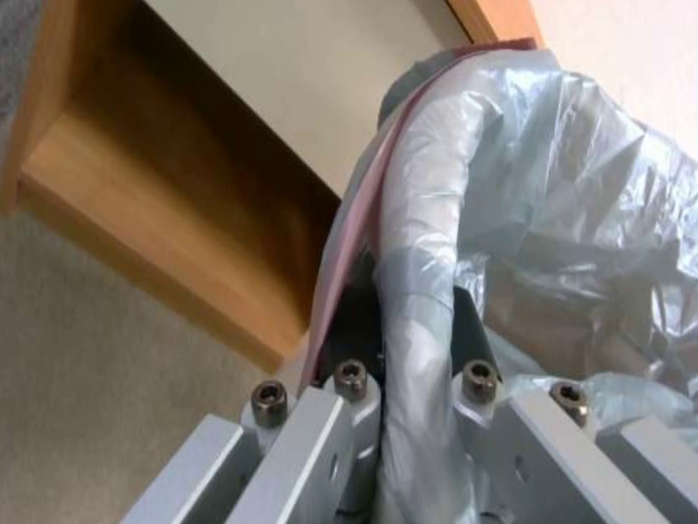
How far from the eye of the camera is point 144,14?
1.813 feet

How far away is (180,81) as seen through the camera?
56.0 centimetres

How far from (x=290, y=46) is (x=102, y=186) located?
0.897 feet

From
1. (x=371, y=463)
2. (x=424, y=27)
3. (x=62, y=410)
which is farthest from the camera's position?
(x=62, y=410)

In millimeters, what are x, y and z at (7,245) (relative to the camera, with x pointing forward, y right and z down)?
(412, -345, -13)

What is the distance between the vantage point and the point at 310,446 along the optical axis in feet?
0.245

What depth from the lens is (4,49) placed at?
0.479 meters

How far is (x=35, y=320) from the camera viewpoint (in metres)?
0.407

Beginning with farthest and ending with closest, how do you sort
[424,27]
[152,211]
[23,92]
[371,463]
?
[152,211] → [23,92] → [424,27] → [371,463]

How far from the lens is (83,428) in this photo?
40.4cm

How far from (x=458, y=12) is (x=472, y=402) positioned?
21.3cm

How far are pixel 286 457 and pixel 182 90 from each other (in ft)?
1.862

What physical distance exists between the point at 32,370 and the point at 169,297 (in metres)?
0.141

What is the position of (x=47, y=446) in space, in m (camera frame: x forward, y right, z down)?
(0.379, -0.282, 0.129)

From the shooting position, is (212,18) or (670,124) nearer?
(212,18)

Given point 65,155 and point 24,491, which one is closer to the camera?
point 24,491

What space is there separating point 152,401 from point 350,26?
0.375m

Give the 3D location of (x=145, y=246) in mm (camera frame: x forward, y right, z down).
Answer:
(449, -224, -13)

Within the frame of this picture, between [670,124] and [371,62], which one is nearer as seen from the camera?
[371,62]

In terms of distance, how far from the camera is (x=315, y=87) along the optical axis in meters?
0.304

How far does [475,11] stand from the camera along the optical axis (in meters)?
0.247

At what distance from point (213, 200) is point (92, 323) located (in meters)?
0.178

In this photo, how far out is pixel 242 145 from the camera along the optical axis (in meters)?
0.607
